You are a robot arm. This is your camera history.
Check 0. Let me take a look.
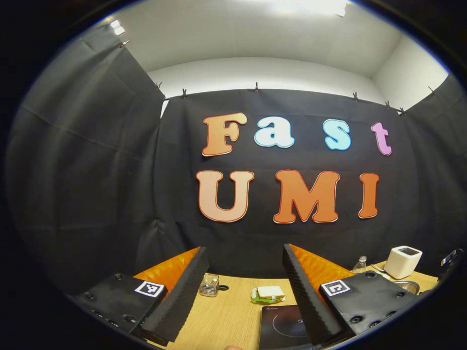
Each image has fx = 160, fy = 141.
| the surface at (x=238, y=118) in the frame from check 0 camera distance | 95.4 cm |
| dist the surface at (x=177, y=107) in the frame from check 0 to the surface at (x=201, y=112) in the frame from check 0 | 19.5 cm |
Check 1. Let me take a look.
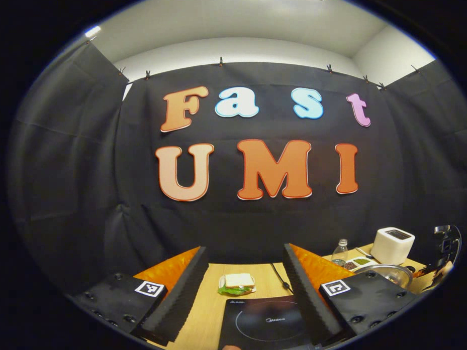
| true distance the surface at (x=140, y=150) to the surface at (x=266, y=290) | 96.7 cm |
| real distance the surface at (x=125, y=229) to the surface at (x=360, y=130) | 144.9 cm |
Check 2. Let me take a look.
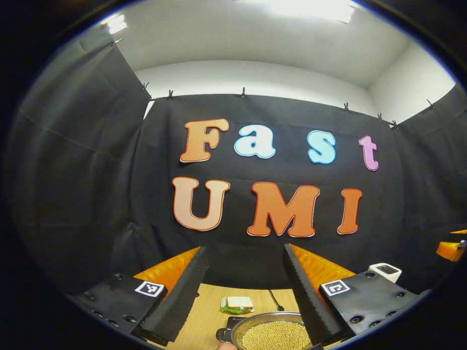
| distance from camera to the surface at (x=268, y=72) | 194.7 cm |
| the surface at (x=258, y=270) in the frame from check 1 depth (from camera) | 59.1 cm |
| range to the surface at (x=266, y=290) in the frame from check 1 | 43.3 cm |
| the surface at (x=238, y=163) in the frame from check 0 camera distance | 85.9 cm |
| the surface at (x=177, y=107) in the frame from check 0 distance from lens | 102.3 cm |
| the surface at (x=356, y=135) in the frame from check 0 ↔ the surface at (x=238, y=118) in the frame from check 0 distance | 77.8 cm |
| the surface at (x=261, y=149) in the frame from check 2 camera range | 84.3 cm |
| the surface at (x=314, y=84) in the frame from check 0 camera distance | 176.9 cm |
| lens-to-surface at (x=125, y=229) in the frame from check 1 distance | 65.8 cm |
